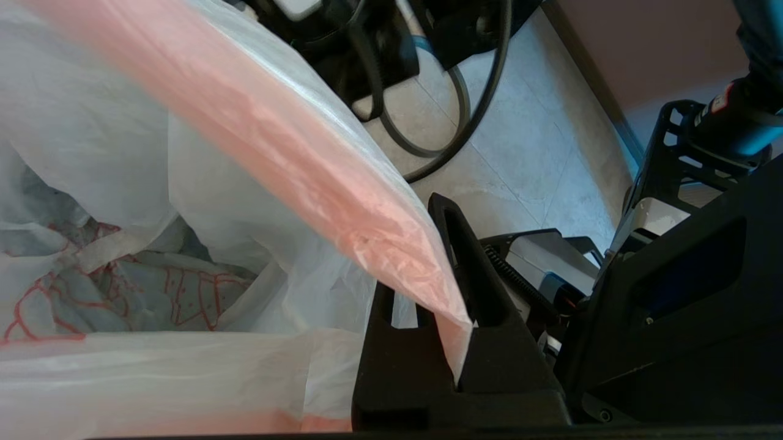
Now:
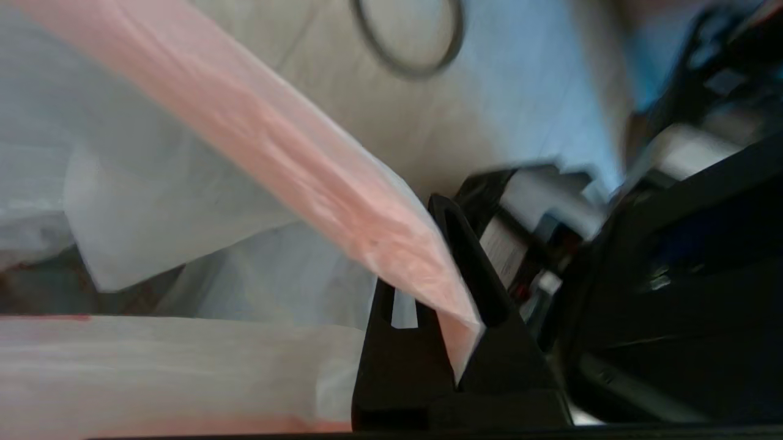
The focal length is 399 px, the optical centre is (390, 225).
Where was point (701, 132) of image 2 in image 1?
[675, 204]
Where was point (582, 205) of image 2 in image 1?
[581, 271]
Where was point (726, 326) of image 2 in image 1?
[688, 344]
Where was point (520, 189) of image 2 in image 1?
[522, 251]
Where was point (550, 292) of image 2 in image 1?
[555, 351]
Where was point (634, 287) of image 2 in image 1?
[623, 330]
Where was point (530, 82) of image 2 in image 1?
[529, 164]
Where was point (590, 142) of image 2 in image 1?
[589, 218]
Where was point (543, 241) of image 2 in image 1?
[547, 299]
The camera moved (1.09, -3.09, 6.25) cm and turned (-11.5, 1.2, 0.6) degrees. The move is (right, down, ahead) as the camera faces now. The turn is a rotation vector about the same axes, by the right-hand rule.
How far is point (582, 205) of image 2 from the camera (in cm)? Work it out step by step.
Match in image 1: (581, 271)
Lens distortion: small
Corrected for the turn = (581, 271) rotated by (11.5, -1.2, -0.6) degrees = (570, 189)
Disparity in y = 189 - 205 = -16 px
Pixels from centre = 189 - 225 = -36 px
Depth = (focal length * move down - pixels from centre * move ahead) / disparity = (399 * (-3.09) - (-36) * 6.25) / (-16) = (-1232.91 - (-225)) / (-16) = -1007.91 / (-16) = 63.0 cm
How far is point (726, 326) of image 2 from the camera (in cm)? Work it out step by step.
Match in image 1: (688, 344)
Lens distortion: small
Corrected for the turn = (688, 344) rotated by (11.5, -1.2, -0.6) degrees = (665, 257)
Disparity in y = 257 - 326 = -69 px
Pixels from centre = 257 - 225 = 32 px
Depth = (focal length * move down - pixels from centre * move ahead) / disparity = (399 * (-3.09) - 32 * 6.25) / (-69) = (-1232.91 - 200) / (-69) = -1432.91 / (-69) = 20.8 cm
